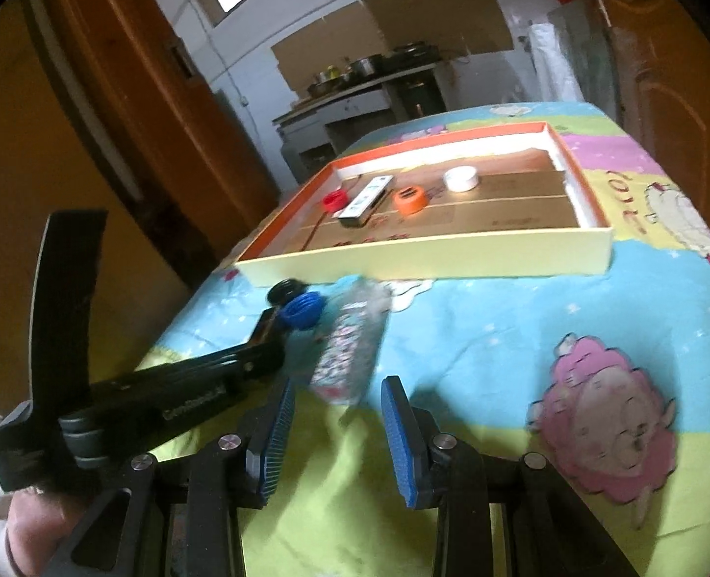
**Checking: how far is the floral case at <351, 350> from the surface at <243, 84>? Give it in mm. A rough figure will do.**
3064 mm.

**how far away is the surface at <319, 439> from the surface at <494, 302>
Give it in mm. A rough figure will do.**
121 mm.

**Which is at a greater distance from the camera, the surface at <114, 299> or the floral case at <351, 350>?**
The surface at <114, 299>.

